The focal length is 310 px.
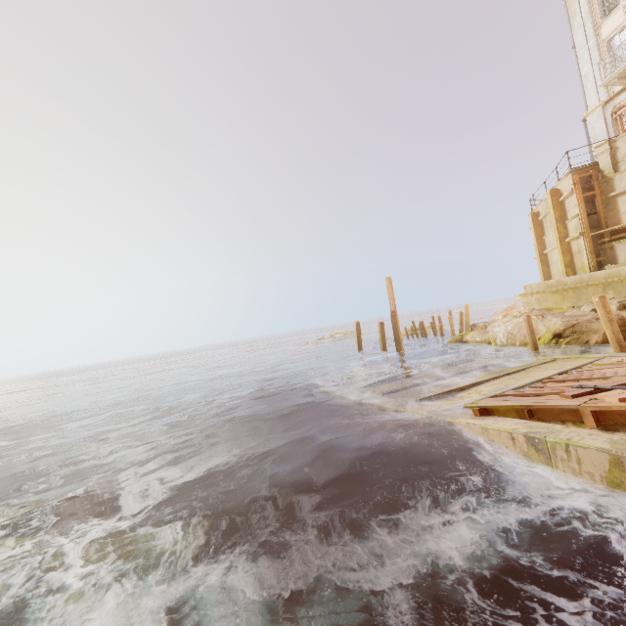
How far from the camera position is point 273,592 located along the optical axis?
3855 mm

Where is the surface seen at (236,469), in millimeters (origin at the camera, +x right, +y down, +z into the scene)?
(-2030, 4150, 8273)

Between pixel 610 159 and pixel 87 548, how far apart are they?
71.9ft

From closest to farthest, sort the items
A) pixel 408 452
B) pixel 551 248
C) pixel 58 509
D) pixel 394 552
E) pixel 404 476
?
pixel 394 552
pixel 404 476
pixel 408 452
pixel 58 509
pixel 551 248

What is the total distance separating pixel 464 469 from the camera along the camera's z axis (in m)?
5.73

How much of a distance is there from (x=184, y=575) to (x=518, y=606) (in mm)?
3860

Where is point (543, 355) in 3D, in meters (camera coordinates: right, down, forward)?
(9.64, 1.78, 13.10)

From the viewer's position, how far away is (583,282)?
13.9 m

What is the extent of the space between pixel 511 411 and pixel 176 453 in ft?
31.6

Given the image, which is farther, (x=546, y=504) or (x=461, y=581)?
(x=546, y=504)

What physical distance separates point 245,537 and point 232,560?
60 centimetres

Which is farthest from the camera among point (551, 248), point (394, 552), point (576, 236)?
point (551, 248)

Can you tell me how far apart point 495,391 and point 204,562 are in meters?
7.21

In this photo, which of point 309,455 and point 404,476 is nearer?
point 404,476

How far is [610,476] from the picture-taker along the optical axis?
3838mm

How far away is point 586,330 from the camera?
39.3ft

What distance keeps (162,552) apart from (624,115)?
27676 millimetres

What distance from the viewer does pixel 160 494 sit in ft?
23.0

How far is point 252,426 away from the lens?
11969mm

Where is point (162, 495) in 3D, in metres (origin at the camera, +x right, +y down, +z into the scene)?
(-3.34, 4.05, 6.95)

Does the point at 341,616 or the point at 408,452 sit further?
the point at 408,452

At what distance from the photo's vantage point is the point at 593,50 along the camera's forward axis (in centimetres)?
1845

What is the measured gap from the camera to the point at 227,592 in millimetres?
3939
